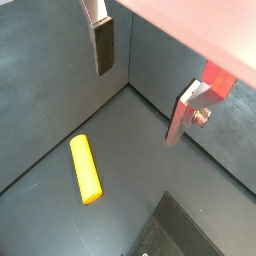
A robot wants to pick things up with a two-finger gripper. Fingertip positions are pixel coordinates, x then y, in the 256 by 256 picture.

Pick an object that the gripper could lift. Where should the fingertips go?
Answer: [[71, 176], [99, 161]]

